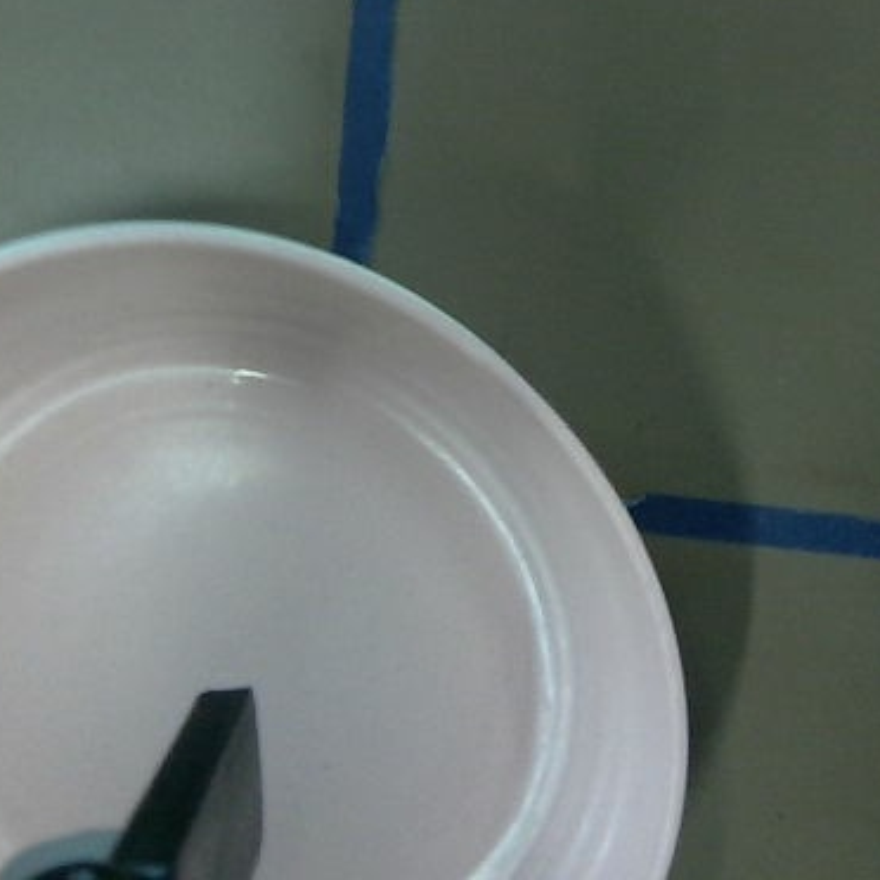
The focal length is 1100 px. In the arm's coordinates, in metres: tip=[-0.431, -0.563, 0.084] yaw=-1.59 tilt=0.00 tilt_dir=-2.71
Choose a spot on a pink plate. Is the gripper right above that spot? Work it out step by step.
Pink plate: at (164, 550)
Going straight down, the gripper lands at: (558, 526)
Error right in the picture ~ -0.089 m
Error up in the picture ~ -0.004 m
Picture right, in the arm's axes = (cos(yaw), sin(yaw)) = (cos(-1.59), sin(-1.59)) = (-0.019, -1.000)
Picture up, in the arm's axes = (-sin(yaw), cos(yaw)) = (1.000, -0.019)
Move = error right * picture right + error up * picture up = -0.089 * (-0.019, -1.000) + (-0.004) * (1.000, -0.019) = (-0.002, 0.089) m
New position = tip + move = (-0.431, -0.563) + (-0.002, 0.089) = (-0.433, -0.474) m
Distance to move = sqrt((-0.002)**2 + 0.089**2) = 0.089 m
Lined up (within 0.02 m)? 0.089 >= 0.02, so no
